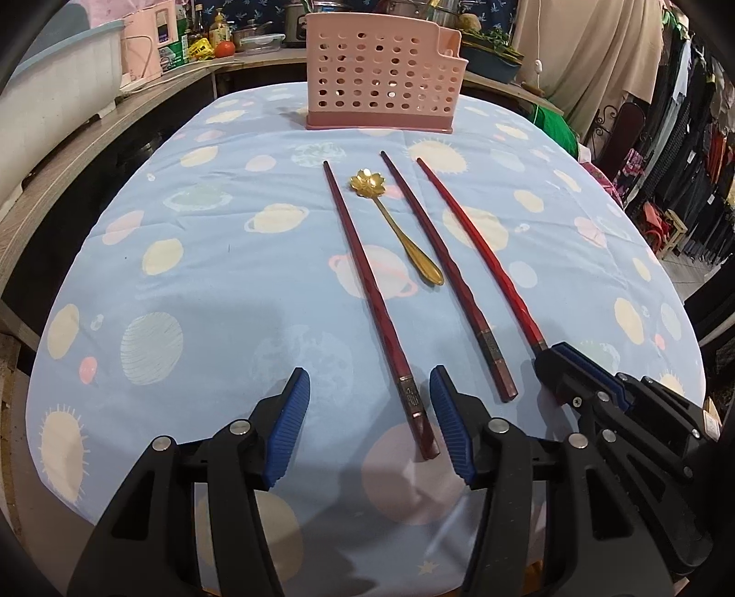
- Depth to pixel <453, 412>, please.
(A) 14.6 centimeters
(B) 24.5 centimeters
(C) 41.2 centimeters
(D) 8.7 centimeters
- D
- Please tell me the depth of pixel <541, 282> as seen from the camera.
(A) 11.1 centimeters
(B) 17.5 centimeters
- B
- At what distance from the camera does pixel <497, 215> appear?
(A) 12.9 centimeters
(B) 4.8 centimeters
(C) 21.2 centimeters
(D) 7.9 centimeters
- C
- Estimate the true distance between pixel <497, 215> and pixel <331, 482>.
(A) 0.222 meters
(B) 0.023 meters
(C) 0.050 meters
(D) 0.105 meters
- A
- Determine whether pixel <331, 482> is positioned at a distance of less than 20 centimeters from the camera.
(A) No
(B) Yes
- B
